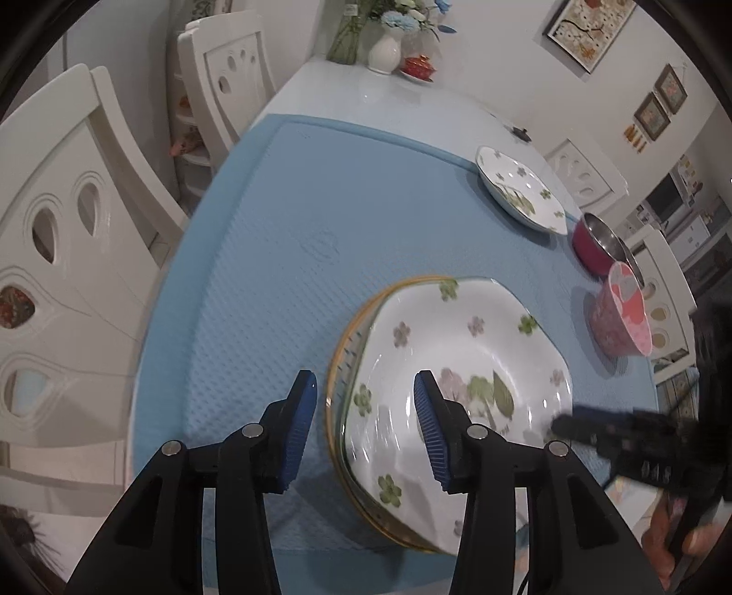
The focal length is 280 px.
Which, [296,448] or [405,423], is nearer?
[296,448]

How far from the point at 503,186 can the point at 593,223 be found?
0.645ft

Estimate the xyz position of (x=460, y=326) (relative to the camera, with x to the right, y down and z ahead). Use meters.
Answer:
(0.070, 0.016, 0.192)

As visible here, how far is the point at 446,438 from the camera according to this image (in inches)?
2.93

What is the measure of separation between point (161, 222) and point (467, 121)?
68.8 cm

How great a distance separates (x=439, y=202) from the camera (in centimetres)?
30.1

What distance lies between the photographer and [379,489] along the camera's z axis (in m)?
0.113

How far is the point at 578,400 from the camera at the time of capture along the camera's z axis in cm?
22.8

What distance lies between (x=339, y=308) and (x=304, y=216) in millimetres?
91

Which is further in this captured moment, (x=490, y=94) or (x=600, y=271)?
(x=490, y=94)

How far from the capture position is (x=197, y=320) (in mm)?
161

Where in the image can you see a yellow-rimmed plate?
(341, 362)

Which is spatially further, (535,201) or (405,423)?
(535,201)

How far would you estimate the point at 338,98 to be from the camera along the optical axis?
414 millimetres

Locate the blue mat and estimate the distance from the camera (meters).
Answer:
(283, 238), 0.214 meters

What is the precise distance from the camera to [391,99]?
1.590 ft

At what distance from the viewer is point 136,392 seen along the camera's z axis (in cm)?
12.7

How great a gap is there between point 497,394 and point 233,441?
0.189 m

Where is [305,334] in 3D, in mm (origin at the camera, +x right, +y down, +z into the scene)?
(-38, 20, 183)
